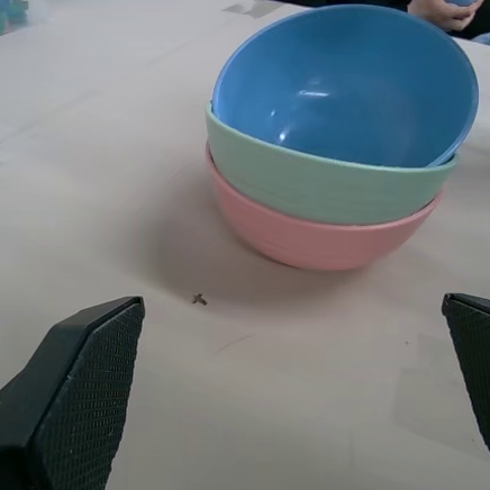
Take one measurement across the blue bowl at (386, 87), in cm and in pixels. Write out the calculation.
Real size ≈ 12.6 cm
Opposite edges: (226, 63), (476, 101)
Apparent size = √((476 − 226)² + (101 − 63)²) = 253 px
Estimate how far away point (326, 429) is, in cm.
19.0
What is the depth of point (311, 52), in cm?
26.5
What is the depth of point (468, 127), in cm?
20.1
